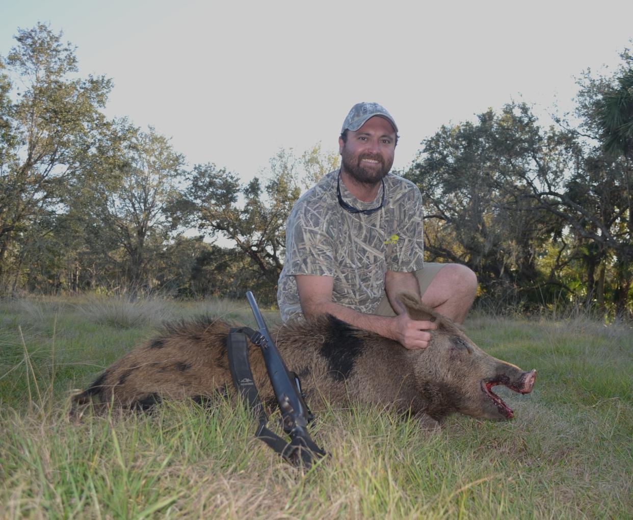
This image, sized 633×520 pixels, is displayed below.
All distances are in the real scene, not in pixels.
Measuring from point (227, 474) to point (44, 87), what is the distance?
20975 mm

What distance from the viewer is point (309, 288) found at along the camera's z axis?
4367 millimetres

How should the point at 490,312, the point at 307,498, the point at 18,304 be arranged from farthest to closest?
the point at 490,312 > the point at 18,304 > the point at 307,498

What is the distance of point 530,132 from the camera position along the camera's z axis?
63.6 feet

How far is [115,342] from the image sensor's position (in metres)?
6.78

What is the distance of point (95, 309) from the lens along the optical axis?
939 centimetres

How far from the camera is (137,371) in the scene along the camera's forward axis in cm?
327

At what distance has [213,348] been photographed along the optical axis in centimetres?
343

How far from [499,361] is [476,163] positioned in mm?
17218

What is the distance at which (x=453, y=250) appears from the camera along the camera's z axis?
23.0 meters

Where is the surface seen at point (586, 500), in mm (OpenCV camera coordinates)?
(1316, 1172, 2795)

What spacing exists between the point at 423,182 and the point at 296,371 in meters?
18.8

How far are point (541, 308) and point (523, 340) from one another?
95.9 inches

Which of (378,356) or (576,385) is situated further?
(576,385)

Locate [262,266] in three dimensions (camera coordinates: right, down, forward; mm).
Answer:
(-2546, 326, 27188)

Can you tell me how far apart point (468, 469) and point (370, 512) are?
96 centimetres

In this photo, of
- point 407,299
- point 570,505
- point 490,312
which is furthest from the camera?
point 490,312

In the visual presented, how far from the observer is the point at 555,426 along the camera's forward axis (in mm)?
4133

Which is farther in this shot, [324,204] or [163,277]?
[163,277]

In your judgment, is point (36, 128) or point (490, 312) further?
point (36, 128)

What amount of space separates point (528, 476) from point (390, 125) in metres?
3.01

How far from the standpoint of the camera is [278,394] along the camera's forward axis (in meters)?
2.90

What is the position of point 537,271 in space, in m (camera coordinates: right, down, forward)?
(8.26, 0.43, 21.47)
